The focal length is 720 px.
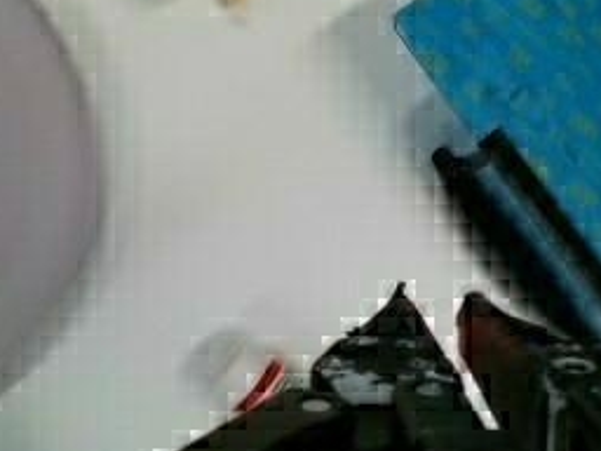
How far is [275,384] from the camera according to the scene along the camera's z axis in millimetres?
391

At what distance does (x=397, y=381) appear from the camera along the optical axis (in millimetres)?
117

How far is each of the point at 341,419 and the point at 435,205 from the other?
0.273 metres

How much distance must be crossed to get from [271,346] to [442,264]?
0.100 meters

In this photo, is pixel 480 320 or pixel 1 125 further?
pixel 1 125

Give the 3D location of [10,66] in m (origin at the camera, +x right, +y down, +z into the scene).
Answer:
(-0.140, -0.076, 0.349)

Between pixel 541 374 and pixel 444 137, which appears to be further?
pixel 444 137

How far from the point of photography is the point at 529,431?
0.130 metres

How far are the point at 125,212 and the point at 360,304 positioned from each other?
131 mm

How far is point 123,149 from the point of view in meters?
0.368

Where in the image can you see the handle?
(524, 229)

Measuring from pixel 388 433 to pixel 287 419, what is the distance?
14 mm

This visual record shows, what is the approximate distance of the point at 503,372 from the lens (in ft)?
0.476

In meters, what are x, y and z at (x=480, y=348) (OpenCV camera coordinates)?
(0.039, 0.027, 0.160)

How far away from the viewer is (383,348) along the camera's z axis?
0.444ft

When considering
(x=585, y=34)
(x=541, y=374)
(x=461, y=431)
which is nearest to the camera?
(x=461, y=431)

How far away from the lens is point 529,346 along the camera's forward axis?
0.457ft

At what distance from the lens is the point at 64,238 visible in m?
0.372
